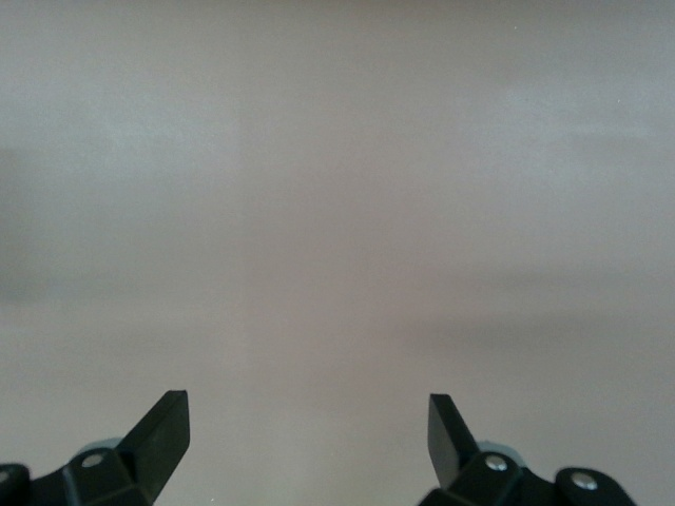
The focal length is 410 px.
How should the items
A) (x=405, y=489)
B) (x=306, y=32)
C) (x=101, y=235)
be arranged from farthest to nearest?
(x=405, y=489) > (x=101, y=235) > (x=306, y=32)

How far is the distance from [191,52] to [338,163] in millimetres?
240

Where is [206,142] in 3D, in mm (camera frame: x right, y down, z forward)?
(-180, -151, 547)

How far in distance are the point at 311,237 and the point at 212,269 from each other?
14.7cm

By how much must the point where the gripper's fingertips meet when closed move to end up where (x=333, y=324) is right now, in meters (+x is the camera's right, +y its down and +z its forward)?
(0.002, 0.040, 0.421)

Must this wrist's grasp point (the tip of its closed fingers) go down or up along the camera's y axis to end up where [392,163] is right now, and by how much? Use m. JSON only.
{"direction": "up", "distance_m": 0.182}

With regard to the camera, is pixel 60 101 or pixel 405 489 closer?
pixel 60 101

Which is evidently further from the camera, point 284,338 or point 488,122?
point 284,338

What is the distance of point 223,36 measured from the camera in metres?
0.527

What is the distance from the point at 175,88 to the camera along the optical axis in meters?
0.537

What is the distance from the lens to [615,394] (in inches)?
23.66

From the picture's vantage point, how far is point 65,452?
0.614m

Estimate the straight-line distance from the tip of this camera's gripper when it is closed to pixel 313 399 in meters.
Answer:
0.465

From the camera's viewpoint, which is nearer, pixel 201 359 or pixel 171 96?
pixel 171 96

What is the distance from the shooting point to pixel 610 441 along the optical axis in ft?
2.004

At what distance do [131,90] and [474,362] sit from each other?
1.989 ft

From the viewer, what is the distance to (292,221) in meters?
0.563

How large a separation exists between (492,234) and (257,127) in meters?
0.352

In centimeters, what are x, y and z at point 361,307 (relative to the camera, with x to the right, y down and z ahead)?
(3.0, 7.5, 58.1)

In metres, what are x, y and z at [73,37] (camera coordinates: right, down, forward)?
(-0.348, -0.283, 0.527)

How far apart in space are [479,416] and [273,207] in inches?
16.97

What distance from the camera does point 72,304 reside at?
580mm

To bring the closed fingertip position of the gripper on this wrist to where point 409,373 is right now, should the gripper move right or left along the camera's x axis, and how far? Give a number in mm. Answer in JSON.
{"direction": "right", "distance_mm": 112}

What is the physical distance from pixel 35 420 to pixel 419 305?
597 millimetres

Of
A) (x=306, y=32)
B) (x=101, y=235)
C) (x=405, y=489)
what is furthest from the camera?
(x=405, y=489)

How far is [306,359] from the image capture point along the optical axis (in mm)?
593

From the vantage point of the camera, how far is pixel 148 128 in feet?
1.785
